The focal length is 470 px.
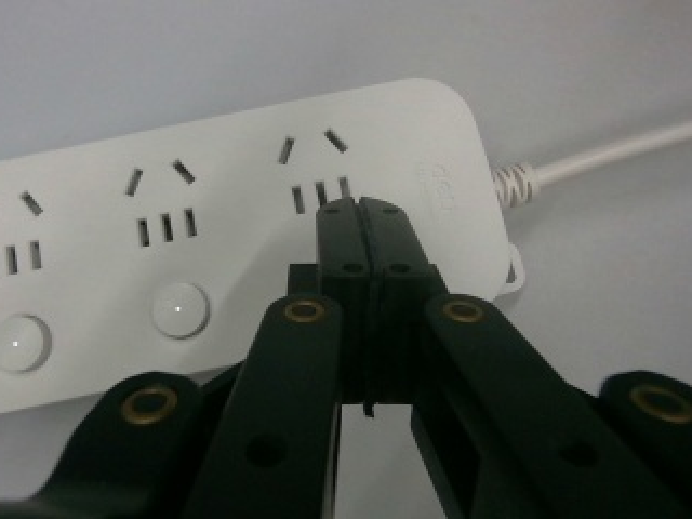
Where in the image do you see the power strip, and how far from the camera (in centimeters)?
[83, 269], 12.0 centimeters

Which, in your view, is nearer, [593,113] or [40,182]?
[40,182]

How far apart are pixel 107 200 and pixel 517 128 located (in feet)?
0.435

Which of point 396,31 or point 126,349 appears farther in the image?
point 396,31

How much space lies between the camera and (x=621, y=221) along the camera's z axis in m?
0.159

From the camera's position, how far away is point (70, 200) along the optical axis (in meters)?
0.123

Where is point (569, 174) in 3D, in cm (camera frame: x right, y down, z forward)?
(6.6, -2.5, 14.1)

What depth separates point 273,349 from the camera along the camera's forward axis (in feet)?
0.220

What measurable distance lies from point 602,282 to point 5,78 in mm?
216

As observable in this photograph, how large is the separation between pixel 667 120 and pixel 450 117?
9.0cm

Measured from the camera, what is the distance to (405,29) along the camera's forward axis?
0.168m

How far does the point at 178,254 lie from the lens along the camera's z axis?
122 mm

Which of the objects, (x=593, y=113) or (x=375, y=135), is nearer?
(x=375, y=135)

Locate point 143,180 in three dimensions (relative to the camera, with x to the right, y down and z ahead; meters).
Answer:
(-0.055, -0.021, 0.125)

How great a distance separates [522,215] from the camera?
6.23 inches

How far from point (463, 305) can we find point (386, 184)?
0.057m

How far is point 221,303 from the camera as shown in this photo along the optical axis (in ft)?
0.396

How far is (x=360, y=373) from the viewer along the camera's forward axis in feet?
0.275
